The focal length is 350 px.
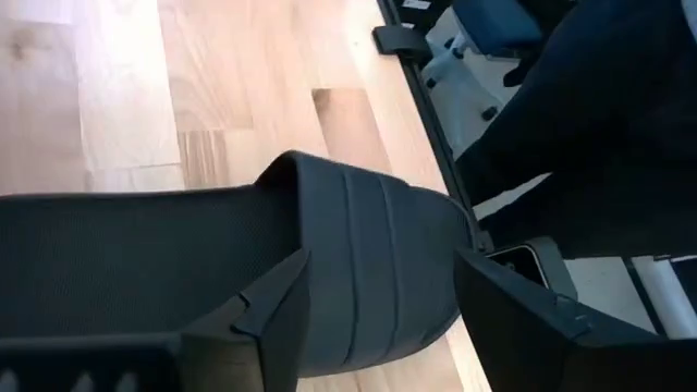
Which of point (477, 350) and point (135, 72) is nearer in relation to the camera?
point (477, 350)

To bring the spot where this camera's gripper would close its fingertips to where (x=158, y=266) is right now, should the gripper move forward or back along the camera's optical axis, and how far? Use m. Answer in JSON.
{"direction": "forward", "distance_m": 0.075}

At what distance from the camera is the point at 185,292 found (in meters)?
0.184

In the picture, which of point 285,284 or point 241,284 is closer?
point 285,284

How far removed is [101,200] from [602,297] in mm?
1708

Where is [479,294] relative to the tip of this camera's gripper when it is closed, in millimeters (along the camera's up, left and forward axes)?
(-5, -22, -21)

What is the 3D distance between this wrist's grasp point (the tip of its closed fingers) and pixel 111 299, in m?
0.146

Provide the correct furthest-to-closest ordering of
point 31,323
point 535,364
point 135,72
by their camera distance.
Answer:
1. point 135,72
2. point 31,323
3. point 535,364

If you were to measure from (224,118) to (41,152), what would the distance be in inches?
3.87

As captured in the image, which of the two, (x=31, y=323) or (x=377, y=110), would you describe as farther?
(x=377, y=110)

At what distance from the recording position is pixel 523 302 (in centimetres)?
7.1

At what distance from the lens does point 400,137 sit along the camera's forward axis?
0.283 meters

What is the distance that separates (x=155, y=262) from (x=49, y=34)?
0.513 feet

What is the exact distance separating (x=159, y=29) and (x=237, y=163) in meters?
0.111

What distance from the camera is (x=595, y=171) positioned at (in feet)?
1.544

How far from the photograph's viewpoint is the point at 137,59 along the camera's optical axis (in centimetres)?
22.5

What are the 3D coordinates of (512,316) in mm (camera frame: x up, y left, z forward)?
(-25, -34, 74)

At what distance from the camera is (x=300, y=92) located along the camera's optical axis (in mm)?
263

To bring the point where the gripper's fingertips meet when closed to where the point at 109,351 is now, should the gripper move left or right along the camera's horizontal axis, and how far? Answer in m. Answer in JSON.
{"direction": "left", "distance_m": 0.034}

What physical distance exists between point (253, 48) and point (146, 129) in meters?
0.100

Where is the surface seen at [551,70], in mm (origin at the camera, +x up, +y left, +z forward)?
(178, -276, 482)

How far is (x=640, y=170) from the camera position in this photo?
421 millimetres

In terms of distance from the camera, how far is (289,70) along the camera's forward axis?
0.266 meters

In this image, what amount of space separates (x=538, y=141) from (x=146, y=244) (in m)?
0.530

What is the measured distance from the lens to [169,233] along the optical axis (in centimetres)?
19.1

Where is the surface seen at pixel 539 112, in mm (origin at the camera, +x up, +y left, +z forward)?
(126, -274, 510)

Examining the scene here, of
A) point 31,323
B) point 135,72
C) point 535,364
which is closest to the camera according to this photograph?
point 535,364
